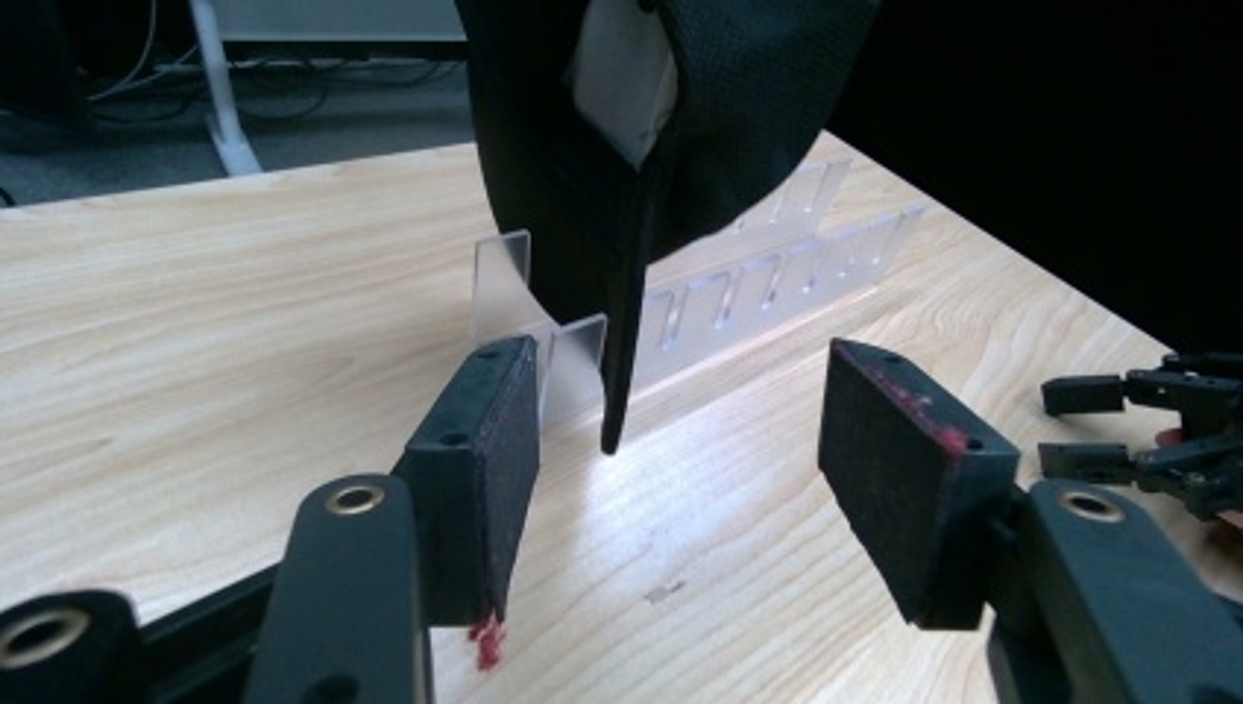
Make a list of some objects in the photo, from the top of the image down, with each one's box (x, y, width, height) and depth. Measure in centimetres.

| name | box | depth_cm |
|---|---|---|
| black fabric cap | [457, 0, 420, 455] | 13.6 |
| clear acrylic rack | [472, 155, 454, 270] | 34.2 |

